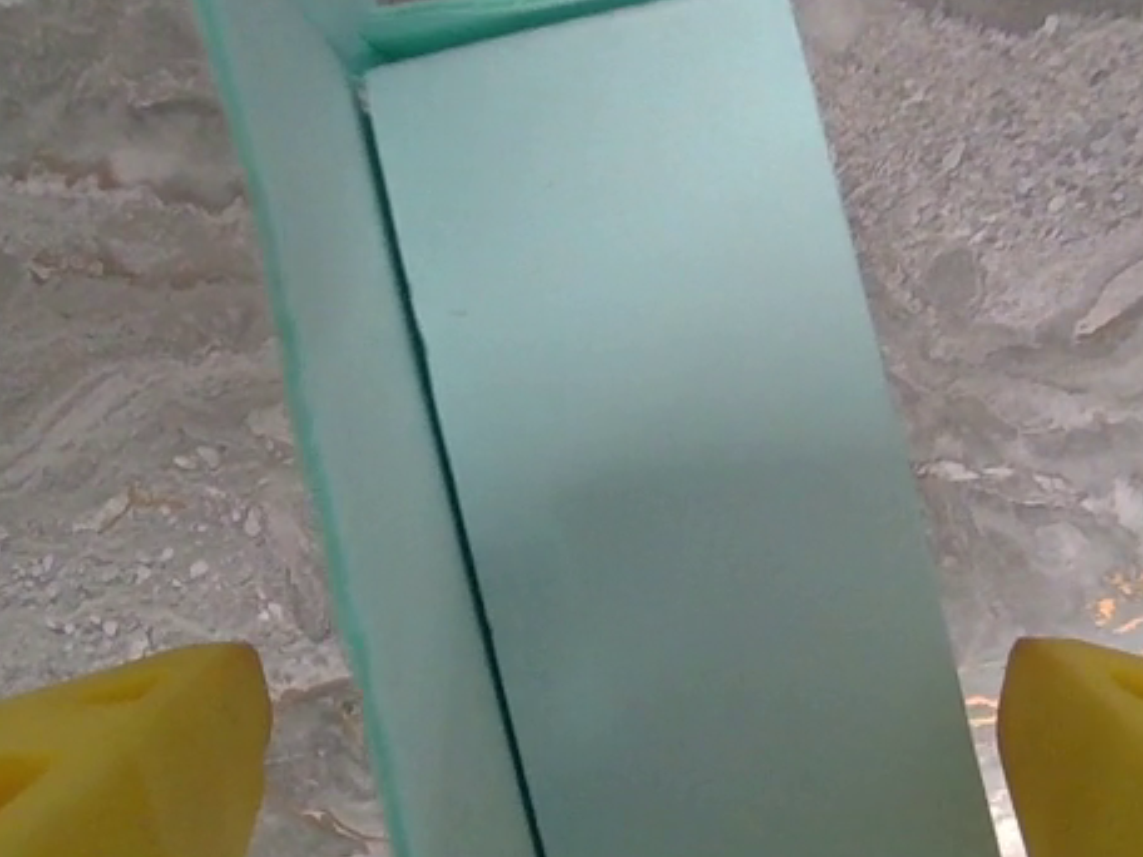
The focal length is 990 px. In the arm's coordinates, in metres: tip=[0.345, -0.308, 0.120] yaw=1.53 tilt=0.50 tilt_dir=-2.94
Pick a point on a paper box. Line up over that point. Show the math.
Paper box: pixel (655, 482)
Spot straight below the gripper: (630, 699)
Error right in the image: about 0.003 m
Error up in the image: about 0.021 m
Image right, in the arm's axes = (cos(yaw), sin(yaw)) = (cos(1.53), sin(1.53)) = (0.041, 0.999)
Image up, in the arm's axes = (-sin(yaw), cos(yaw)) = (-0.999, 0.041)
Move = error right * image right + error up * image up = 0.003 * (0.041, 0.999) + 0.021 * (-0.999, 0.041) = (-0.021, 0.004) m
New position = tip + move = (0.345, -0.308) + (-0.021, 0.004) = (0.324, -0.304) m
Distance to move = sqrt((-0.021)^2 + 0.004^2) = 0.021 m
Lined up before moving (within 0.02 m)? 0.021 >= 0.02, so no
